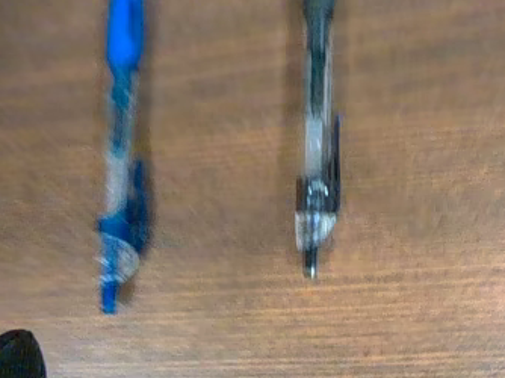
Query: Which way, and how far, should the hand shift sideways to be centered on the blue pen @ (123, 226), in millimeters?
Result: Lining my fingers up with the blue pen @ (123, 226) takes a sideways move of 57 millimetres left.
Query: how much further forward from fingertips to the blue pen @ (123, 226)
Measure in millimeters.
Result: The fingertips would draw level with the blue pen @ (123, 226) after a forward move of 75 millimetres.
